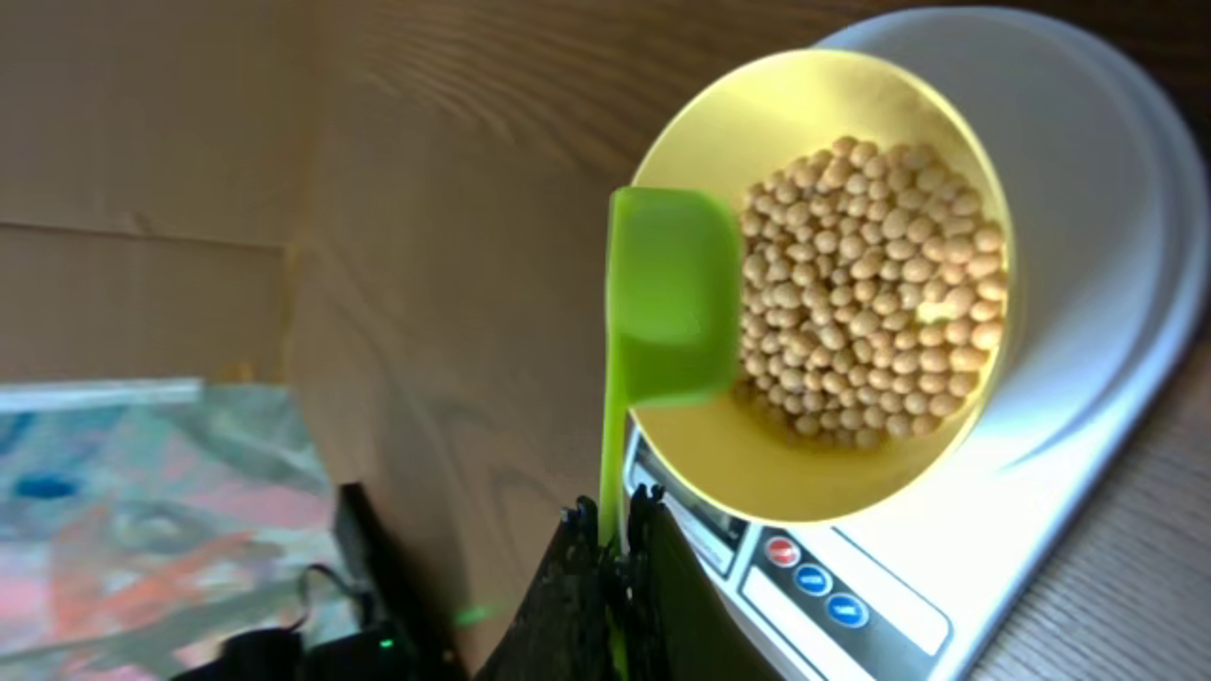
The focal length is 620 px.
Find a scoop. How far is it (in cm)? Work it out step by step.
Location: (674, 235)
Endpoints: (608, 365), (735, 369)
Span in pixels = √((735 - 608)² + (369 - 365)²) = 127 px
True span ≈ 2.3 cm
Distance from the camera = focal length × true span / span in pixels = 620 × 2.3 / 127 = 11.2 cm
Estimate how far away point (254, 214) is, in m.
0.788
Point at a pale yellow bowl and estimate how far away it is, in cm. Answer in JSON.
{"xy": [808, 95], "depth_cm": 16.2}
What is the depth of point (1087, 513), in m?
0.170
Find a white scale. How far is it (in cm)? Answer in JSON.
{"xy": [877, 594], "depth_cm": 19.5}
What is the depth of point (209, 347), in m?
0.831
